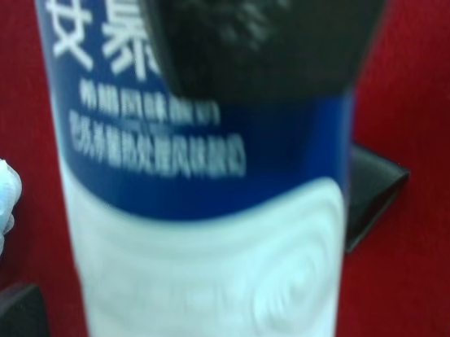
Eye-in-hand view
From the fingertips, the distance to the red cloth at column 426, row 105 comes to 12.2 in.
